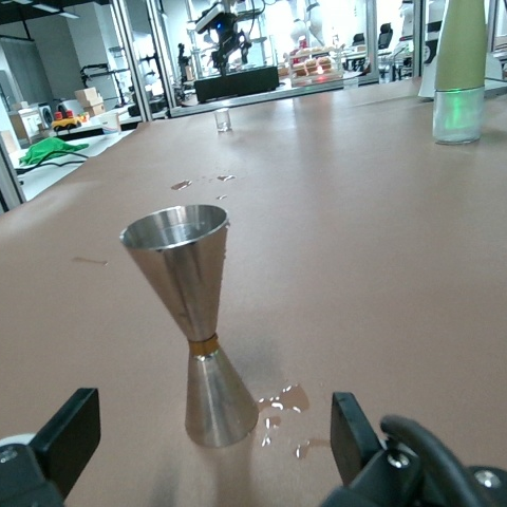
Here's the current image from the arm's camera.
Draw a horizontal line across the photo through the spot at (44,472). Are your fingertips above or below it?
above
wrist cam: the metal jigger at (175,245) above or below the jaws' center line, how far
up: 6.7 cm
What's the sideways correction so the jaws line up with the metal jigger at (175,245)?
left: 1.5 cm
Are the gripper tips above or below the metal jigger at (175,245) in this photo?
below
